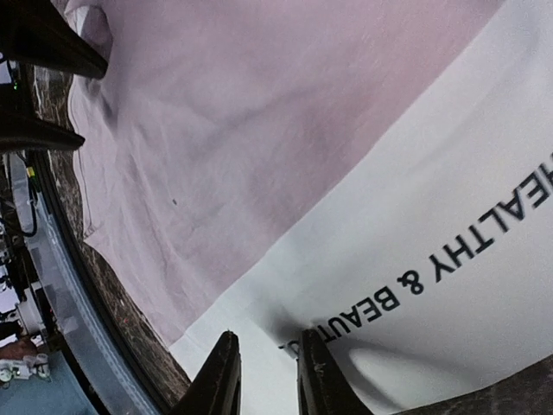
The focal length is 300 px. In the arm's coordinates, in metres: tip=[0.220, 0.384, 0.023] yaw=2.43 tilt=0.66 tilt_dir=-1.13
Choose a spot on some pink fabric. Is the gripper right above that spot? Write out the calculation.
Pink fabric: at (233, 110)
Where the gripper would land: (284, 344)
Gap right in the image: about -0.015 m
Gap up in the image: about 0.082 m
Image right, in the arm's axes = (cos(yaw), sin(yaw)) = (cos(2.43), sin(2.43)) = (-0.757, 0.653)
Image up, in the arm's axes = (-sin(yaw), cos(yaw)) = (-0.653, -0.757)
Move = gap right * image right + gap up * image up = -0.015 * (-0.757, 0.653) + 0.082 * (-0.653, -0.757) = (-0.042, -0.072) m
Goal = tip + move = (0.220, 0.384) + (-0.042, -0.072) = (0.178, 0.312) m
Length of the move = sqrt((-0.042)^2 + (-0.072)^2) = 0.083 m
Lined up (within 0.02 m)? 0.083 >= 0.02, so no
